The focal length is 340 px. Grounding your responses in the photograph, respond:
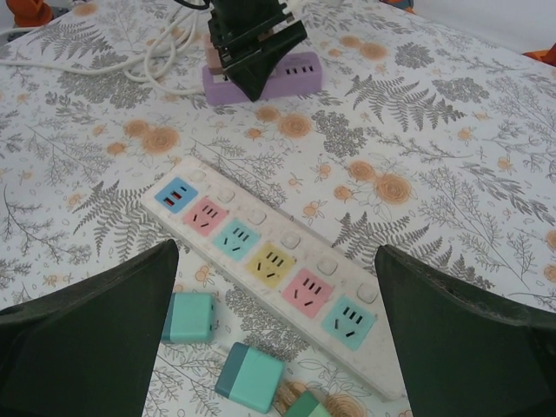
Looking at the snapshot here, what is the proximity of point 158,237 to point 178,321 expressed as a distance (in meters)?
0.107

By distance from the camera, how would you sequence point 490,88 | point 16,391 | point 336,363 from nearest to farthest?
point 16,391 → point 336,363 → point 490,88

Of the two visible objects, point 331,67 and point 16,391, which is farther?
point 331,67

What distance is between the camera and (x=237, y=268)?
0.312m

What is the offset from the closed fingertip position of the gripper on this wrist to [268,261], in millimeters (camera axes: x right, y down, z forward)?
(-8, 30, 165)

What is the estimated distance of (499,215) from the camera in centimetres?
36.7

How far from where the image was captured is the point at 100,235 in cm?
36.7

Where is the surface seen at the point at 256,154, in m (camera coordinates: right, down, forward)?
(-0.028, -0.065, 0.420)

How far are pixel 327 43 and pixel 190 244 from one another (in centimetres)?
39.0

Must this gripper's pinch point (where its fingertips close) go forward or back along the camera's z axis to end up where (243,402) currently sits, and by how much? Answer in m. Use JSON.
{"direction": "forward", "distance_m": 0.111}

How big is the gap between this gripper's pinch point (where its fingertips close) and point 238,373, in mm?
167

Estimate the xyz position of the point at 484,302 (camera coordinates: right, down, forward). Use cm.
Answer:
(5.0, 2.3, 8.2)

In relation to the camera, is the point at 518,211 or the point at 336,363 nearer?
the point at 336,363

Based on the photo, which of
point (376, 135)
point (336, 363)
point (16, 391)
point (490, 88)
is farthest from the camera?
point (490, 88)

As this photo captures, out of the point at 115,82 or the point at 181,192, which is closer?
the point at 181,192

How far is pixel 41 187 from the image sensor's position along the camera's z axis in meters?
0.403

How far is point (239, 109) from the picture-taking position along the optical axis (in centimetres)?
46.0

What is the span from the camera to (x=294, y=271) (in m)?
0.309

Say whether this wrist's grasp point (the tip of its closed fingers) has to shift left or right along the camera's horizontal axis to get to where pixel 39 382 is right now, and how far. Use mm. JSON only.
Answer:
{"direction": "left", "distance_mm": 45}

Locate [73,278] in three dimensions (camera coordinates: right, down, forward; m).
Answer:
(-0.209, 0.072, 0.343)

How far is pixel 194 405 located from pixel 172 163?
0.862 feet

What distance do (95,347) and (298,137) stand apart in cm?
37.4

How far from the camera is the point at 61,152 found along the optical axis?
43.1 cm

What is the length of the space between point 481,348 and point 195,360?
10.95 inches

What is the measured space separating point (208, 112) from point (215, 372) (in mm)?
319

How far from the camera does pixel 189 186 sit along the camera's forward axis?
0.360 m

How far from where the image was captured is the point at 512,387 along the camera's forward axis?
0.210ft
